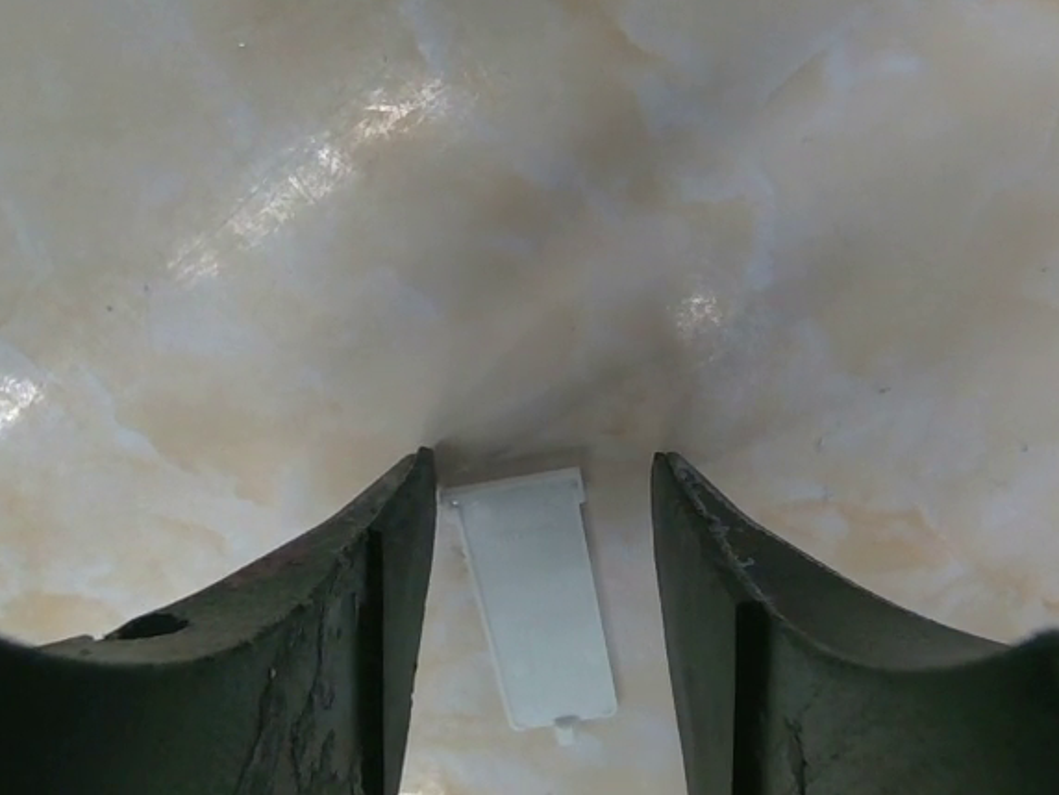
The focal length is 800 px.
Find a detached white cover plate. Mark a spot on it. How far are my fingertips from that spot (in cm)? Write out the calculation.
Where the fingertips would meet: at (542, 470), depth: about 14.9 cm
Detached white cover plate: at (521, 519), depth: about 15.6 cm
Ahead = object depth - fingertip depth = 15.6 - 14.9 = 0.7 cm
Right of the fingertips: about -0.4 cm
Down from the fingertips: about 1.1 cm
Total distance = sqrt(ahead^2 + right^2 + down^2) = sqrt(0.7^2 + (-0.4)^2 + 1.1^2) = 1.4 cm
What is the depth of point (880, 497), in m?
0.158
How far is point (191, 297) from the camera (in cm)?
13.8
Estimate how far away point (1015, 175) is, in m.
0.137
